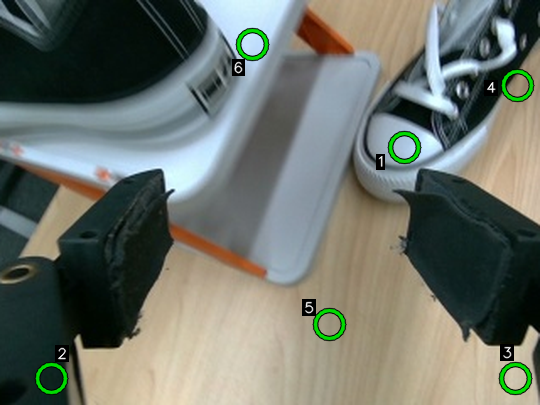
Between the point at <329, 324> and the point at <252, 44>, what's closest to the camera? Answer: It looks like the point at <252, 44> is nearer.
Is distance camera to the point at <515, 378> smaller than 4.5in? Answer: no
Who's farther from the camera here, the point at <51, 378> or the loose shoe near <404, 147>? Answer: The loose shoe near <404, 147>, by depth.
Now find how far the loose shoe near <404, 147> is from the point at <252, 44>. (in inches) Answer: About 5.6in, straight-line.
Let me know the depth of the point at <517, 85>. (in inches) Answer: That's 12.1in.
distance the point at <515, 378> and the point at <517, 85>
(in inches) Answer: Somewhere around 9.0in.
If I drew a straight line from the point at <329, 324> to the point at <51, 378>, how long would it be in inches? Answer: It's about 9.9in.
